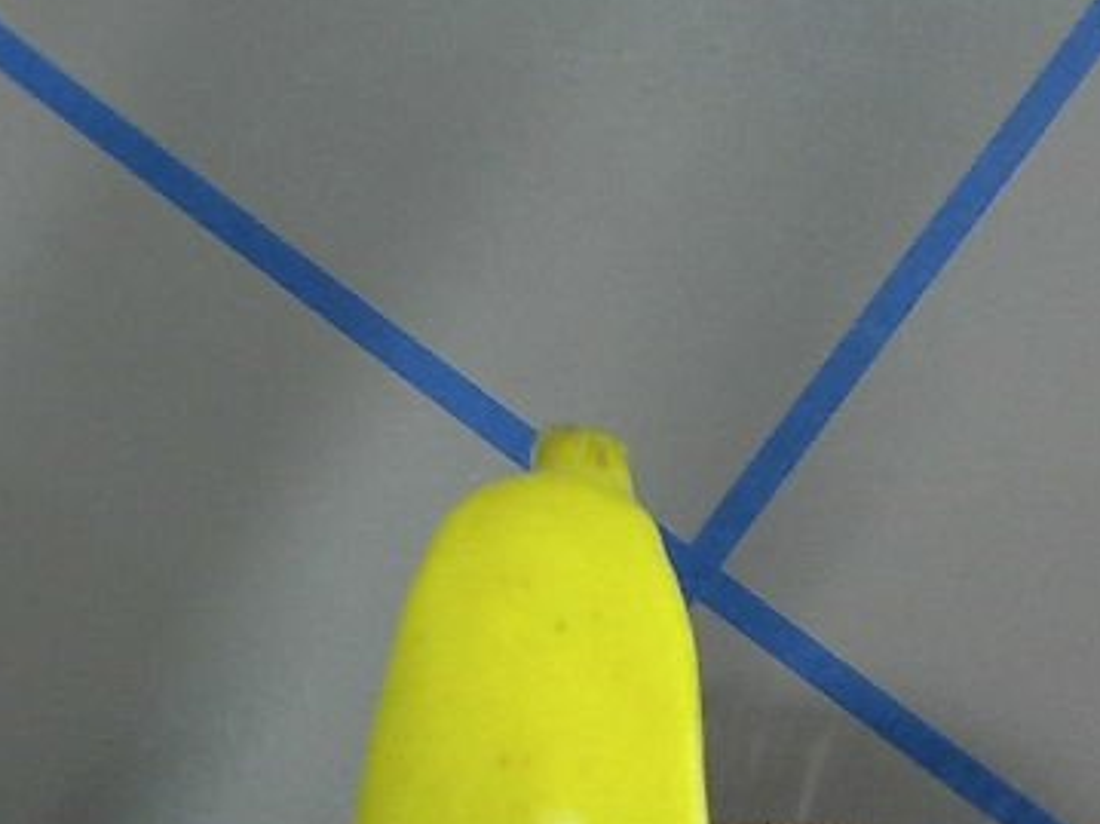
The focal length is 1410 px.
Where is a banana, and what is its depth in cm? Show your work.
Position in the image: (537, 794)
Opposite edges: (384, 692), (697, 692)
Size in the image = 697 - 384 = 313 px
Real size: about 3.1 cm
Depth = focal length * real size / size in the image = 1410 * 3.1 / 313 = 14.0 cm
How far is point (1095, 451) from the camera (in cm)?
37.3
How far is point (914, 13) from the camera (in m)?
0.375
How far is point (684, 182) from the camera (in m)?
0.374
